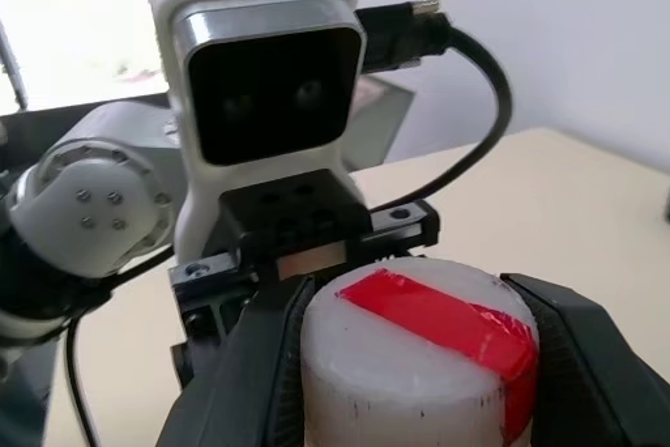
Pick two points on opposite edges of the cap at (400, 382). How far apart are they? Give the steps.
Actual size ≈ 3.4 cm
Endpoints: (303, 382), (533, 382)
Size in the image = 533 - 303 = 230 px
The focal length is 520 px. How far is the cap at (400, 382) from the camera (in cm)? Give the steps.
Depth = focal length * actual size / size in the image = 520 * 3.4 / 230 = 7.7 cm
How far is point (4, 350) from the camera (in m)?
0.242
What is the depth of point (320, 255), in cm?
13.2
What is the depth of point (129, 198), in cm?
19.6
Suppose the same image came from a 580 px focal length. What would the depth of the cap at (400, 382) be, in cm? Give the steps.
Depth = focal length * actual size / size in the image = 580 * 3.4 / 230 = 8.6 cm
